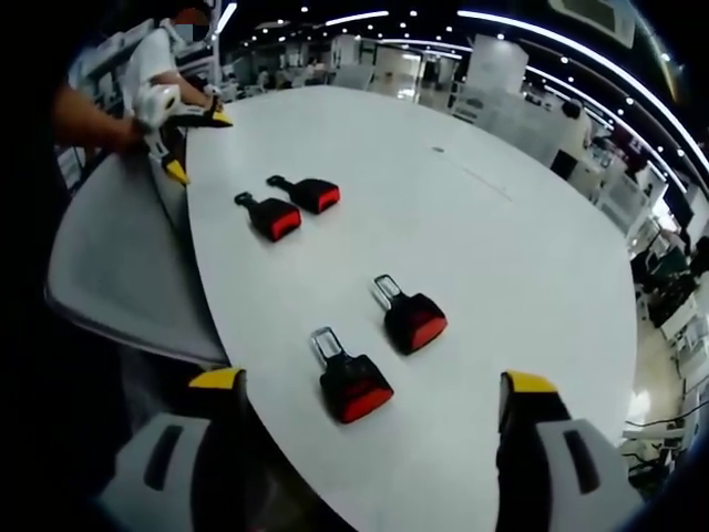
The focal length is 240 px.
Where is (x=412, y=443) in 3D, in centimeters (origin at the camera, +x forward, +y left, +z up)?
(16.1, -4.4, -15.1)

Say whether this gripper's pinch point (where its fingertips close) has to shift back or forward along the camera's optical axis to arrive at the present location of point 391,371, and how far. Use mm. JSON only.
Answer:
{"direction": "forward", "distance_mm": 79}

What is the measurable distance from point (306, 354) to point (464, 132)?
3.177ft

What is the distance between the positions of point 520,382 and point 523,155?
1.04 metres

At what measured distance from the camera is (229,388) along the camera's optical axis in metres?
0.08

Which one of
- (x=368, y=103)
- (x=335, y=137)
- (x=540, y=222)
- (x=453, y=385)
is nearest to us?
(x=453, y=385)

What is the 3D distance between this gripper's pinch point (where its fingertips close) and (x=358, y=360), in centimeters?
6.5

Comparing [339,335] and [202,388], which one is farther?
[339,335]

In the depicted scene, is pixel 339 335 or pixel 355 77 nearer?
pixel 339 335

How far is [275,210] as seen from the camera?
0.29 m

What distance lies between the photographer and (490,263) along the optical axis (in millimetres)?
302

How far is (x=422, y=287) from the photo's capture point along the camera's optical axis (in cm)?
26.8

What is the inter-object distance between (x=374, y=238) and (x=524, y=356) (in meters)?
0.25

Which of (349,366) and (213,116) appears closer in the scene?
(349,366)

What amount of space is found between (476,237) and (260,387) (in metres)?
0.35

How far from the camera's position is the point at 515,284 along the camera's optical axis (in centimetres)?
28.3

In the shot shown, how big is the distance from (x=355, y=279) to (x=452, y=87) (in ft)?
16.65

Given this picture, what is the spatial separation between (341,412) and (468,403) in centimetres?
12.2

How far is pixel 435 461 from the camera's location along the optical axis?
0.15 metres

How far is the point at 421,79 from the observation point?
3.49 metres

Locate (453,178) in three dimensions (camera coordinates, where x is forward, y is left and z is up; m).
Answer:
(0.454, -0.197, 0.200)

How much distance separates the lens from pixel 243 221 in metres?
0.32

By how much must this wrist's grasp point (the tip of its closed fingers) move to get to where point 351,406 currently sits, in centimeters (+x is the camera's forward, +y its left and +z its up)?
(3.4, 1.3, -4.2)

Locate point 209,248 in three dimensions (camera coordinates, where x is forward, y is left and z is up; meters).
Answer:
(0.279, 0.216, 0.032)

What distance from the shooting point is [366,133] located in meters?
0.59

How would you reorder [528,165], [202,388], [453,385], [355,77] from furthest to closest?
[355,77]
[528,165]
[453,385]
[202,388]

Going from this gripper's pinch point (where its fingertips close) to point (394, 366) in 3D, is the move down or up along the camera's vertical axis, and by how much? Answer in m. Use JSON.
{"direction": "down", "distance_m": 0.028}
